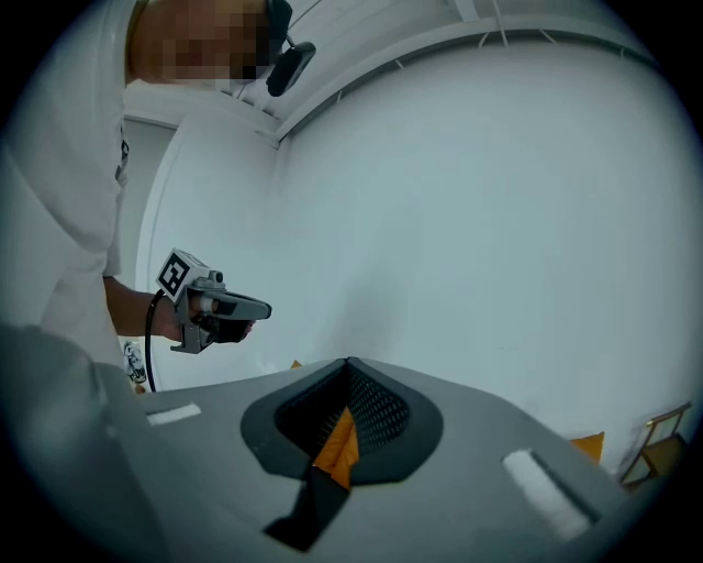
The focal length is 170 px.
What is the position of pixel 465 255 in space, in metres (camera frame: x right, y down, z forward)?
(0.412, -0.088, 0.529)

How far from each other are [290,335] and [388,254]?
0.89m

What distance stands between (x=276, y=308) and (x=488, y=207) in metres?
1.44

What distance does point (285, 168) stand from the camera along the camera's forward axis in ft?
4.54

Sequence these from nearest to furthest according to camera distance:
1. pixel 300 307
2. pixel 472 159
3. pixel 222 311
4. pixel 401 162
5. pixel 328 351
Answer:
pixel 222 311 < pixel 472 159 < pixel 401 162 < pixel 328 351 < pixel 300 307

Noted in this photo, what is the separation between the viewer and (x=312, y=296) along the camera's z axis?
1.00 meters

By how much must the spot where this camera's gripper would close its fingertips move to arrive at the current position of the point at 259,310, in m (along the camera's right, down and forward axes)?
(-0.128, -0.008, 0.119)

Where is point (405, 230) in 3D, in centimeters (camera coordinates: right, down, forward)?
(23.4, -21.2, 67.6)

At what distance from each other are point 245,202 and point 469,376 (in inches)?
74.40

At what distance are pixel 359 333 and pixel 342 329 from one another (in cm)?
11.3

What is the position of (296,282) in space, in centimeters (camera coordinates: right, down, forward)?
(-38.2, 1.5, 111.3)

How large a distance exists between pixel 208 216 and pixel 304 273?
3.140 feet

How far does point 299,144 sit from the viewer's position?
1.30 metres

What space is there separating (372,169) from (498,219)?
0.64 metres

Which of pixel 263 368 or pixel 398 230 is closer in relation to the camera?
pixel 398 230

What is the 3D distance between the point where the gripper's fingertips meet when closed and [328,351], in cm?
88.6

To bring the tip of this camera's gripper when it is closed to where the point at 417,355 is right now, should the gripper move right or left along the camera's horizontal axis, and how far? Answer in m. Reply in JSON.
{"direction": "right", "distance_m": 0.275}

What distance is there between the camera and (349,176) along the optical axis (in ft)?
2.90

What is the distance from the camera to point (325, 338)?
3.034 feet

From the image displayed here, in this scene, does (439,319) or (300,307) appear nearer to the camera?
(439,319)

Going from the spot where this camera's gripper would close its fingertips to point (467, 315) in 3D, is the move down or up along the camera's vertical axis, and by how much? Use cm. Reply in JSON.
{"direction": "down", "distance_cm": 7.1}

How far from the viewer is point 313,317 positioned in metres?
0.99

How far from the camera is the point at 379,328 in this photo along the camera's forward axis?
0.73m

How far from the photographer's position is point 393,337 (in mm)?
684

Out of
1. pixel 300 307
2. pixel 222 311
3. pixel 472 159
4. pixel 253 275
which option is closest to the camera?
pixel 222 311

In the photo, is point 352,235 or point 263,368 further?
point 263,368

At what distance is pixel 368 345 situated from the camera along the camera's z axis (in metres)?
0.76
